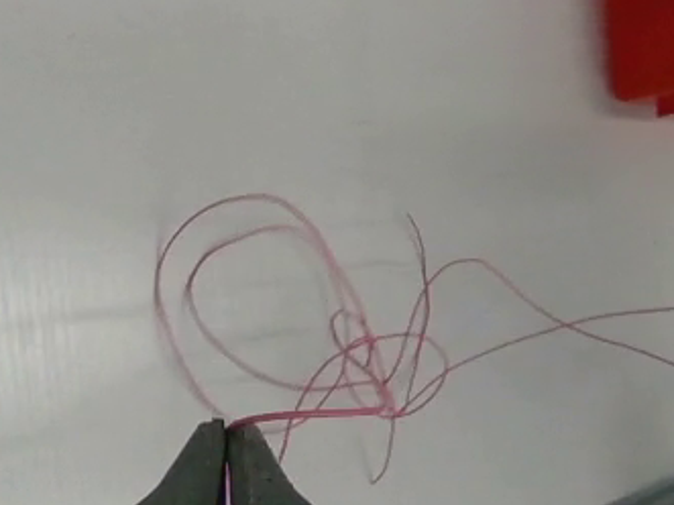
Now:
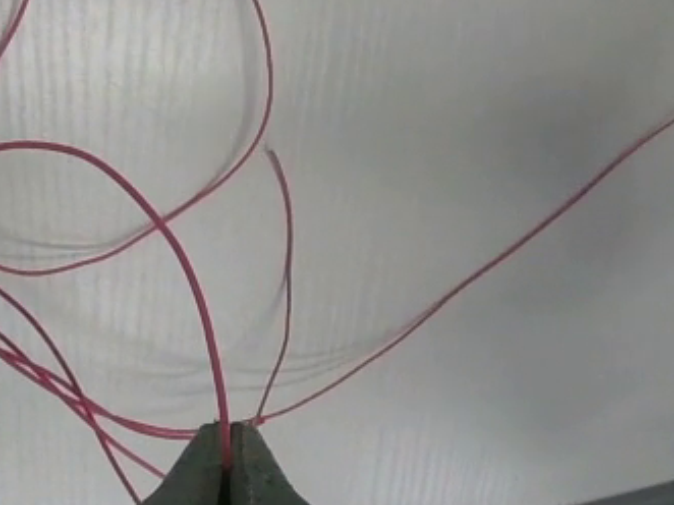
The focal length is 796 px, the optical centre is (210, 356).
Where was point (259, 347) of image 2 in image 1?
hidden
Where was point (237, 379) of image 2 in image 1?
out of view
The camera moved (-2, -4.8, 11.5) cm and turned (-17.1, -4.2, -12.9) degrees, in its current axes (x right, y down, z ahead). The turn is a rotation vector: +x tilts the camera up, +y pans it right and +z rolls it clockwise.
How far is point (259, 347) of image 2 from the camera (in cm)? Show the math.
In image 1: hidden, so can't triangulate
Estimated depth ≈ 26.1 cm
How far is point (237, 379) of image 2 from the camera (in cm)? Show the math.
In image 1: out of view, so can't triangulate
Estimated depth ≈ 26.2 cm
